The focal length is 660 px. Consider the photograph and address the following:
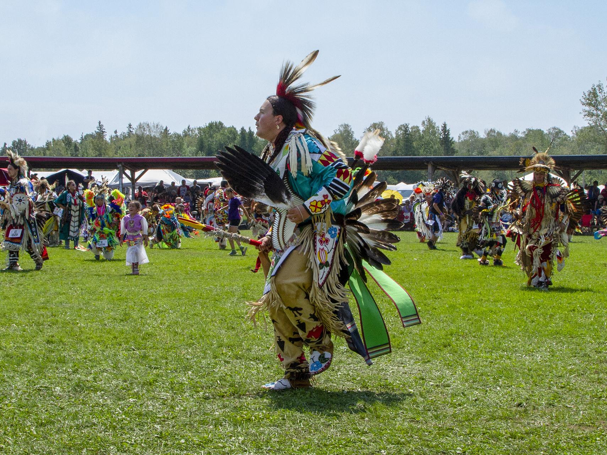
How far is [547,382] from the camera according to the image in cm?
435

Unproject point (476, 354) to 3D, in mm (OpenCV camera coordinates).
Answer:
(1361, 1001, 5181)

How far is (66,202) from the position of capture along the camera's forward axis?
52.0 feet

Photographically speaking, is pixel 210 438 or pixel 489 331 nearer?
pixel 210 438

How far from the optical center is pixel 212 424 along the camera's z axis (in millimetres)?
3438

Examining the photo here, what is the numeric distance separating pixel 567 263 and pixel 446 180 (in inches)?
209

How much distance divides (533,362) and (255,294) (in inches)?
167

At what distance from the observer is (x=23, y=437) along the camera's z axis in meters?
3.21

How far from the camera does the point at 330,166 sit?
160 inches

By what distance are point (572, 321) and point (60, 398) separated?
492 cm

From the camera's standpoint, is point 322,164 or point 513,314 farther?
point 513,314

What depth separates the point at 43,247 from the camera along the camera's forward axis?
1153 cm

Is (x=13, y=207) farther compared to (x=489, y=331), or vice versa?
(x=13, y=207)

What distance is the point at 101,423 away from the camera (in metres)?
3.42

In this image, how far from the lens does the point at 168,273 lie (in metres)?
11.2

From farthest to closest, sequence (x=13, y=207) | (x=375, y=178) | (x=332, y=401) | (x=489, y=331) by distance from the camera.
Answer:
(x=13, y=207)
(x=489, y=331)
(x=375, y=178)
(x=332, y=401)

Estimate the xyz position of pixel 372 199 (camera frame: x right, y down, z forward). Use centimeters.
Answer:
(49, -20, 463)

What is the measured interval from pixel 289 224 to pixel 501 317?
3467mm

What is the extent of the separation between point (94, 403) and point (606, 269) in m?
10.3

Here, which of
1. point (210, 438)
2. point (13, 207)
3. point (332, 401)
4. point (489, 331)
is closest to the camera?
point (210, 438)

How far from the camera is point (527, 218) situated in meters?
8.77

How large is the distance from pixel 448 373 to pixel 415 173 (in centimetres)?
7077

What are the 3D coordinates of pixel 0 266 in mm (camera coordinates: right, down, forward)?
(-5479, 697, 11927)
